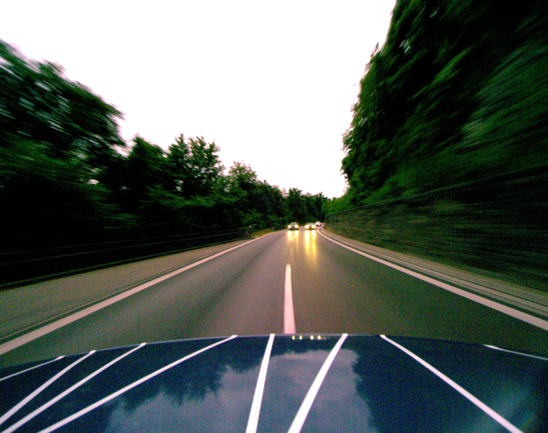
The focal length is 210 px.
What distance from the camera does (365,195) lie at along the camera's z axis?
31.0m

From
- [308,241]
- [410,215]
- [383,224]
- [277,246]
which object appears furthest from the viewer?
[308,241]

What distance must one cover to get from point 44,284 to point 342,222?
2089cm

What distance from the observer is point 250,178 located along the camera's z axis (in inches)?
2216

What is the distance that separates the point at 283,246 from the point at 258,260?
5.66 m

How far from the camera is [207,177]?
130 feet

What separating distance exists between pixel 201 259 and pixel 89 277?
463 cm

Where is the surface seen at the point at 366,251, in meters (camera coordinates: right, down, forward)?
(5.04, 1.94, 11.70)

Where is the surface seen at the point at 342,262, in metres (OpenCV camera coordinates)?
(2.86, 1.93, 8.95)

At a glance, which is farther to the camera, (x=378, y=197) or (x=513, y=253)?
(x=378, y=197)

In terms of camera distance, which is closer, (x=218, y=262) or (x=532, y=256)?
(x=532, y=256)

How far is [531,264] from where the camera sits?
4.36 metres

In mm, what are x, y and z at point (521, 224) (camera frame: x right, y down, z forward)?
(5330, 186, 4655)

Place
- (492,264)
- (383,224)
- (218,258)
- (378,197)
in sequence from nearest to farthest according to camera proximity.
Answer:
(492,264)
(218,258)
(383,224)
(378,197)

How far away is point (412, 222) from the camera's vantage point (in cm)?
868

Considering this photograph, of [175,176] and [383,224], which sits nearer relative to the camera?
[383,224]

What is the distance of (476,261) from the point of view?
5585 millimetres

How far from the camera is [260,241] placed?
20.3m

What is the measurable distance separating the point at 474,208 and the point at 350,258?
4.98 meters

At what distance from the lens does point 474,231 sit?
5.74 metres

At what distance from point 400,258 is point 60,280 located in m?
14.3

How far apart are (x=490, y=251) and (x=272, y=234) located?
1099 inches

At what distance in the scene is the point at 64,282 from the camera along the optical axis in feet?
27.6
